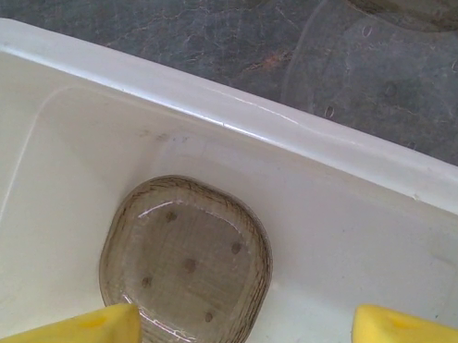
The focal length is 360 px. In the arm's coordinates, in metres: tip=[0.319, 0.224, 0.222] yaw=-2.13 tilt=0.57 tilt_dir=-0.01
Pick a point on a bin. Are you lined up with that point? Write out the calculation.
Bin: at (141, 70)
Going straight down, the gripper lands at: (327, 235)
Offset right in the picture: about -0.049 m
Offset up in the picture: about 0.078 m
Picture right, in the arm's axes = (cos(yaw), sin(yaw)) = (cos(-2.13), sin(-2.13)) = (-0.531, -0.848)
Picture up, in the arm's axes = (-sin(yaw), cos(yaw)) = (0.848, -0.531)
Move = offset right * picture right + offset up * picture up = -0.049 * (-0.531, -0.848) + 0.078 * (0.848, -0.531) = (0.092, 0.000) m
New position = tip + move = (0.319, 0.224) + (0.092, 0.000) = (0.411, 0.224) m
Length of the move = sqrt(0.092^2 + 0.000^2) = 0.092 m
Lined up (within 0.02 m)? 0.092 >= 0.02, so no
